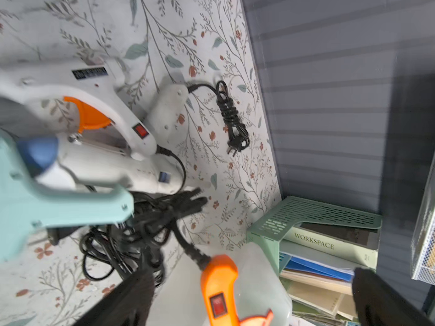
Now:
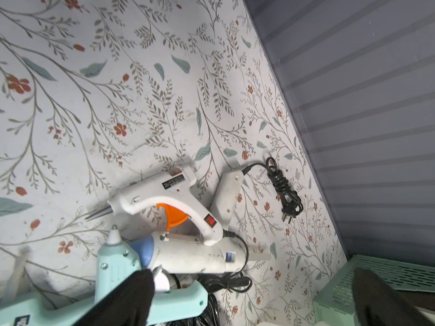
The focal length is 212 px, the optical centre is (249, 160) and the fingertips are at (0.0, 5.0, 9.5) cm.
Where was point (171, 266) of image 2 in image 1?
[84, 174]
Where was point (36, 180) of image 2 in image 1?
out of view
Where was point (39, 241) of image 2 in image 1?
out of view
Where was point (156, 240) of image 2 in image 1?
[61, 141]
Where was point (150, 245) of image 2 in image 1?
[51, 144]
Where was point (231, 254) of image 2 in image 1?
[166, 174]
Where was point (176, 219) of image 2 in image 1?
[93, 121]
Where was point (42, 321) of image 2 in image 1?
out of view
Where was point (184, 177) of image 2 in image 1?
[107, 72]
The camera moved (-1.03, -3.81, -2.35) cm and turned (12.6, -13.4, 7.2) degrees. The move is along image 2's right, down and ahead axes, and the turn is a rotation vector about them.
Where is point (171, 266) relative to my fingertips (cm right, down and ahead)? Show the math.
Match in image 1: (84, 174)
Lens distortion: small, but non-square pixels can throw off triangulation
Depth by eye ≈ 24.2 cm
Right of the camera ≈ -9.0 cm
Down from the camera ≈ 11.4 cm
Offset = (right, down, depth) − fingertips = (-9.0, 11.4, 24.2) − (0.0, 5.0, 9.5) = (-9.0, 6.4, 14.7) cm
Would closing now pinch that exact spot? no
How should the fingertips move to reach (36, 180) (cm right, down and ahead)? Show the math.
Match in image 1: out of view, so can't triangulate
Depth by eye ≈ 20.3 cm
Right of the camera ≈ -20.5 cm
Down from the camera ≈ 1.8 cm
Offset = (right, down, depth) − fingertips = (-20.5, 1.8, 20.3) − (0.0, 5.0, 9.5) = (-20.5, -3.2, 10.8) cm
Would closing now pinch that exact spot? no
